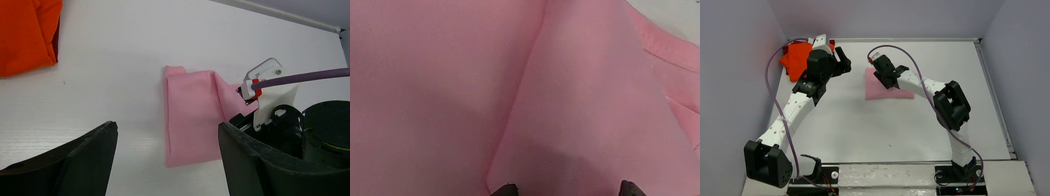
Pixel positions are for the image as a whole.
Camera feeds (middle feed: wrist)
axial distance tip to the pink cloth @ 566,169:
2.7 cm.
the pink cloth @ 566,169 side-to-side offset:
0.2 cm left.
